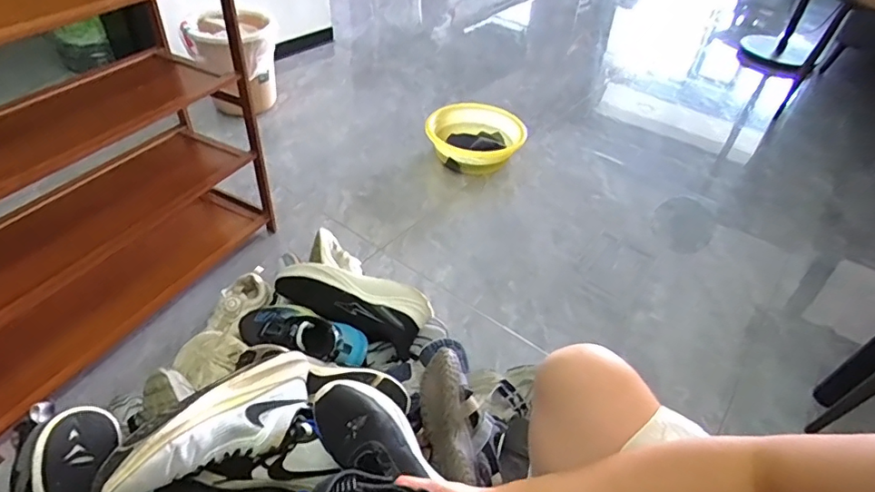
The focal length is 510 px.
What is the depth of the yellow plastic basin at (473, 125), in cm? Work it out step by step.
Edge pixels: (425, 133), (528, 133)
Actual size across the view: about 31.5 cm
Size in pixels = 528 - 425 = 103 px
Depth = focal length * actual size / size in pixels = 510 * 31.5 / 103 = 156.0 cm
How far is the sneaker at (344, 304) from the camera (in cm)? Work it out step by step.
Edge pixels: (283, 268), (416, 337)
Actual size across the view: about 27.0 cm
Size in pixels = sqrt((416 - 283)^2 + (337 - 268)^2) = 150 px
Depth = focal length * actual size / size in pixels = 510 * 27.0 / 150 = 91.8 cm
